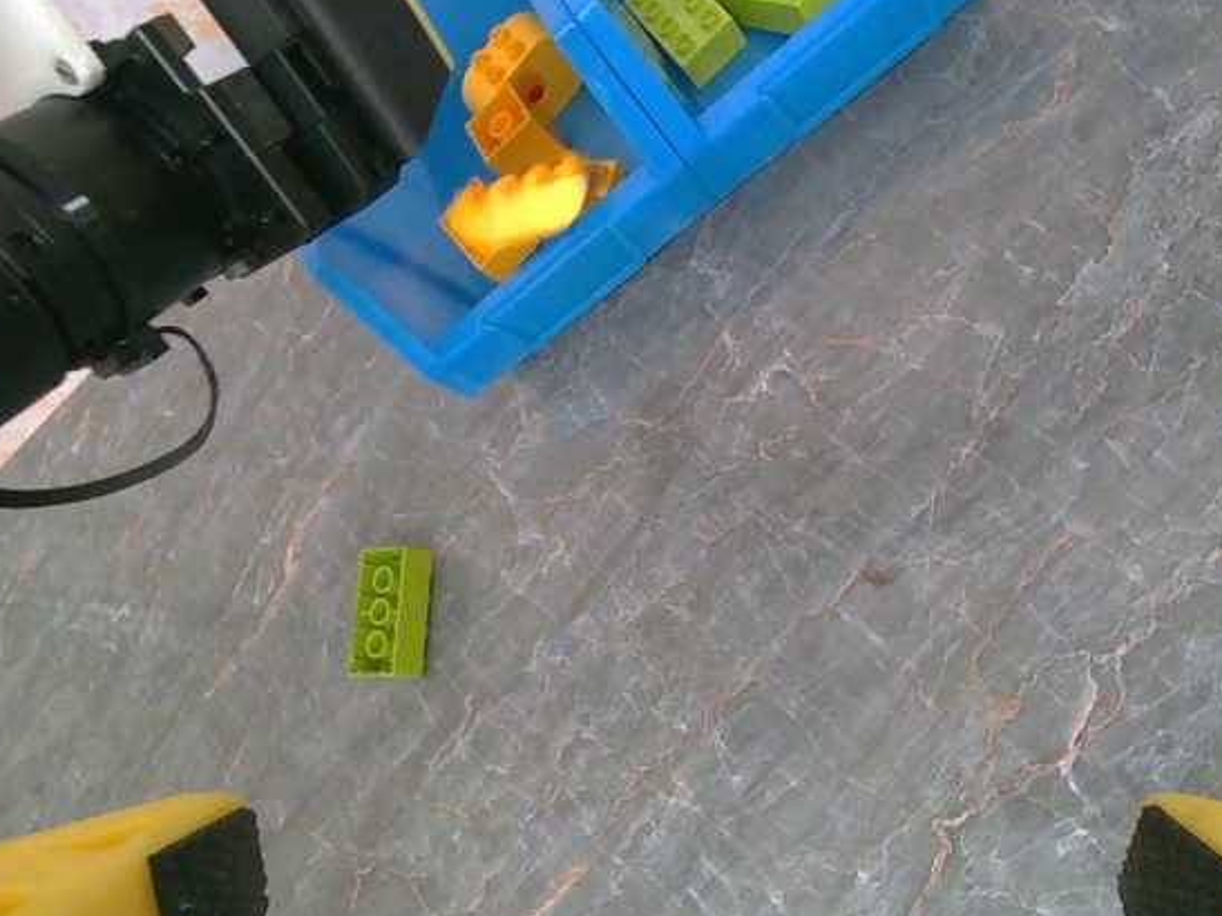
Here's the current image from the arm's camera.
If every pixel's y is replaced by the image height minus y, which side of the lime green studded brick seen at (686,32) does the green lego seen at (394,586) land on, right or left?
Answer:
left
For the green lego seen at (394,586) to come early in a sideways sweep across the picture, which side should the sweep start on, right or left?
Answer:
left
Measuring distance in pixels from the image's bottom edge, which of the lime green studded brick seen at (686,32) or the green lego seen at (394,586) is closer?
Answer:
the green lego
